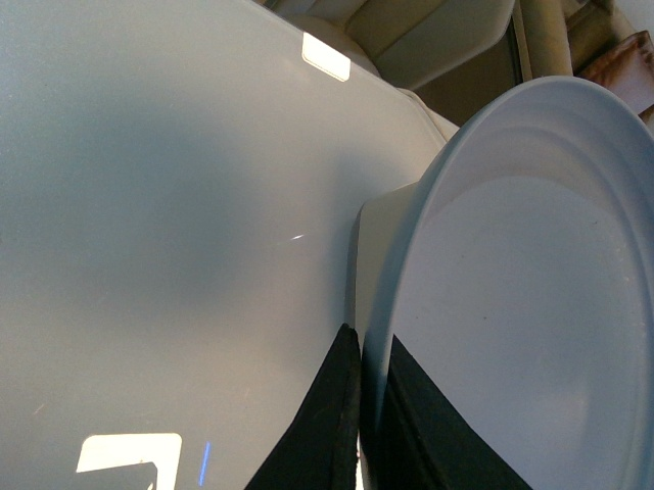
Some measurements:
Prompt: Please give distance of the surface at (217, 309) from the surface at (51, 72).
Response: ~25.2 cm

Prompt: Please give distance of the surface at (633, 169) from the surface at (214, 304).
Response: ~33.4 cm

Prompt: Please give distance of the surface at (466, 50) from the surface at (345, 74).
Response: ~49.2 cm

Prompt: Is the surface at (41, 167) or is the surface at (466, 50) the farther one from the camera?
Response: I think the surface at (466, 50).

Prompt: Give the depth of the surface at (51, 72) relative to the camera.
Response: About 34.8 cm from the camera.

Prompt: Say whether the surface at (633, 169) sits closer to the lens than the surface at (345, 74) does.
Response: yes

